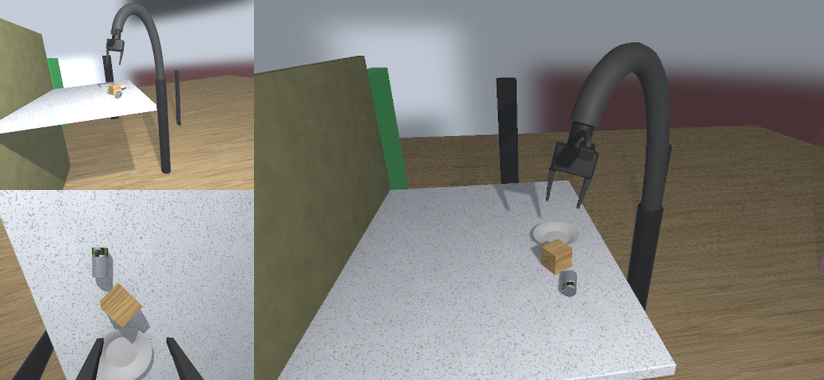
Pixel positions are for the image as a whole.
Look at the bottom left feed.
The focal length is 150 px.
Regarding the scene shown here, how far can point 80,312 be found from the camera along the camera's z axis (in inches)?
13.57

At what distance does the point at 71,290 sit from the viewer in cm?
33.3

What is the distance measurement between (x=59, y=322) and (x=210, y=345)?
40.9 cm

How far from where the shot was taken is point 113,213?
329 millimetres

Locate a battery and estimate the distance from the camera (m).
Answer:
(100, 262), 0.306 m

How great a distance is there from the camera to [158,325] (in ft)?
1.286

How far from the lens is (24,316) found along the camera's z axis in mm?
1121

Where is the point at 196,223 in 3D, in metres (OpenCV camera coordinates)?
(0.171, -0.151, 0.373)

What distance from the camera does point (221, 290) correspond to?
41.8cm

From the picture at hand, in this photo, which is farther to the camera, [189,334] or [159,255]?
[189,334]

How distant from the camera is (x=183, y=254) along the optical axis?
378 millimetres

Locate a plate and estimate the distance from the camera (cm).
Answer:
(124,354), 37.9 cm

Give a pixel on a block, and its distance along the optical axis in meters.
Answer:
(119, 305), 0.300 meters

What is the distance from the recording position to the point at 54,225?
30.8 cm

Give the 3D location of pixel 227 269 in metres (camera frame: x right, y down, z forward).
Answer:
(0.269, -0.042, 0.412)

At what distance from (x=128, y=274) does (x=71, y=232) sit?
151 millimetres

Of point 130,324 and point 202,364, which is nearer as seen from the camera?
point 130,324

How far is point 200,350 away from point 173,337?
0.102 metres

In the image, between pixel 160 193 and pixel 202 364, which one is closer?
pixel 160 193

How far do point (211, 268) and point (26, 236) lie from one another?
0.432m
